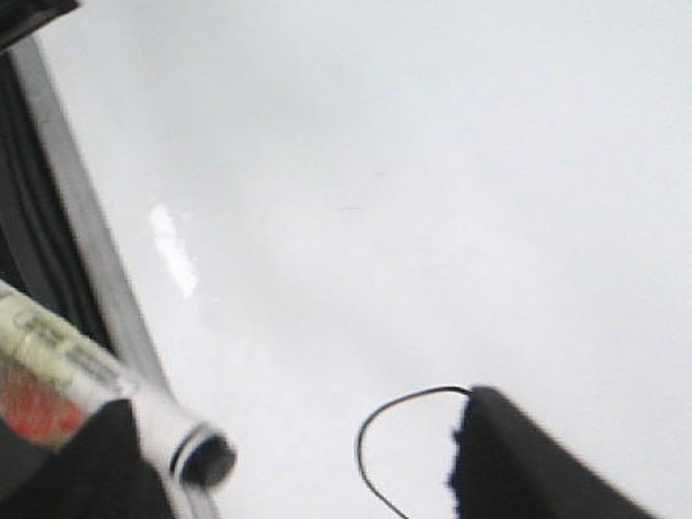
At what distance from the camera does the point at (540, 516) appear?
8.4 cm
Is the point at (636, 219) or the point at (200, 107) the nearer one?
The point at (636, 219)
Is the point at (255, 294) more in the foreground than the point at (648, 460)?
Nope
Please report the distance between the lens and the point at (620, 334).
36.1 cm
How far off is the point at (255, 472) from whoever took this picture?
37.4 cm
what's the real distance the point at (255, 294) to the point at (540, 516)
32.8 cm
